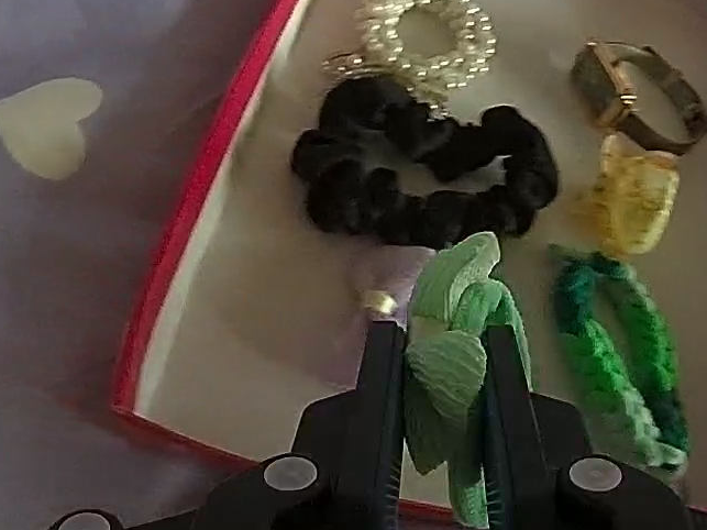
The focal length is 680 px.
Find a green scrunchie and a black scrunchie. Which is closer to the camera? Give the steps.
Green scrunchie: pixel (460, 300), depth ≈ 12.0 cm
Black scrunchie: pixel (350, 196), depth ≈ 20.3 cm
Depths: 12.0 < 20.3
Closer to the camera: green scrunchie
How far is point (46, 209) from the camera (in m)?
0.17
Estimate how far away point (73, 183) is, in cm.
18.2
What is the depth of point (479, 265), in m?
0.13
